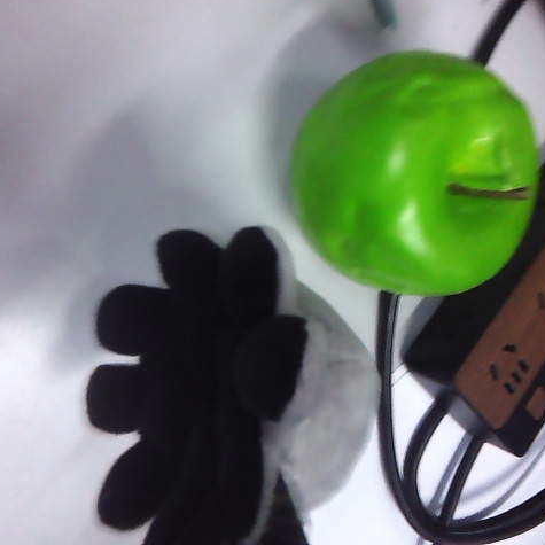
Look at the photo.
### How far away does the apple sit from the point where this was shot in centimetres? Leave out the unit.
14

### How wide is the apple, so I know how far to open the claw in centimetres? Leave out the unit.
8

